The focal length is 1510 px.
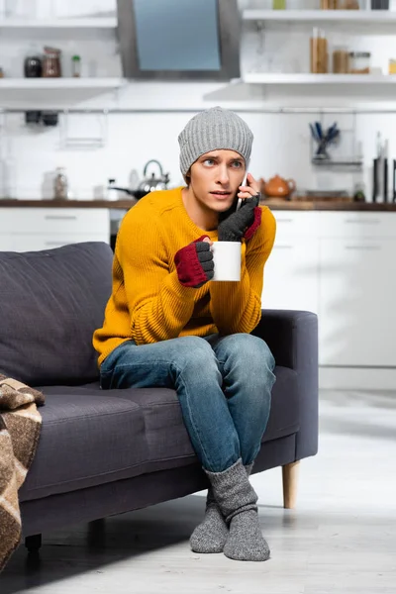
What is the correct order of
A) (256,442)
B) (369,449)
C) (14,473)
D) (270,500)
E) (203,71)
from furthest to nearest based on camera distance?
1. (203,71)
2. (369,449)
3. (270,500)
4. (256,442)
5. (14,473)

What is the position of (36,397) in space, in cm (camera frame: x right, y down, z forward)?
(-33, 21, 311)

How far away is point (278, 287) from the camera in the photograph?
25.2ft

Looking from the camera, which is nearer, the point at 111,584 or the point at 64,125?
the point at 111,584

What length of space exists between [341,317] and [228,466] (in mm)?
4286

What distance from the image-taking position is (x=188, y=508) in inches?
166

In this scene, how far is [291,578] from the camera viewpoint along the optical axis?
3.30 meters

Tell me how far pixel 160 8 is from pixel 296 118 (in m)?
0.97

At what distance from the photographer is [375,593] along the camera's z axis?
316cm

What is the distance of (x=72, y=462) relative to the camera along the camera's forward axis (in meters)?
3.08

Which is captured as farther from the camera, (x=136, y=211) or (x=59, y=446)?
(x=136, y=211)

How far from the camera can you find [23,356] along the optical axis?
383 cm

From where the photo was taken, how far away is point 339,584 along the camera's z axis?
3253 millimetres

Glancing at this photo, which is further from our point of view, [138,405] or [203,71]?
[203,71]

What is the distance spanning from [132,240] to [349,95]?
194 inches

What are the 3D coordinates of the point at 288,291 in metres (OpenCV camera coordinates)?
(0.46, -0.03, 7.68)

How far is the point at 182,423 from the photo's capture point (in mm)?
3439

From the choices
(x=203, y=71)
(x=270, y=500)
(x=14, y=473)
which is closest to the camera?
(x=14, y=473)

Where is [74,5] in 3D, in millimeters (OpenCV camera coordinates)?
(-692, -1637, 8467)

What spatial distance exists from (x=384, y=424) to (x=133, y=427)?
9.77ft

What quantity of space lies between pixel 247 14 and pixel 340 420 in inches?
107

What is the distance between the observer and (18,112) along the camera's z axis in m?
8.56

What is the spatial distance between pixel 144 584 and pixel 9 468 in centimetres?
56
